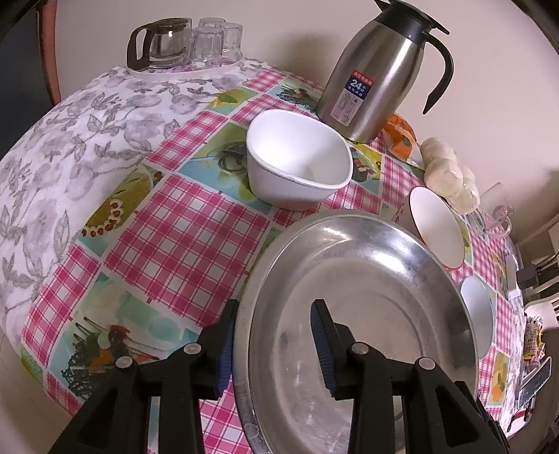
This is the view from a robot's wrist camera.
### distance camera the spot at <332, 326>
3.6 inches

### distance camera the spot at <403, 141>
14.1 inches

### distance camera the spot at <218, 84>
14.1 inches

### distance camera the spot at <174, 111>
11.4 inches

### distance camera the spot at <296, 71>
18.7 inches

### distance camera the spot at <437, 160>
13.5 inches

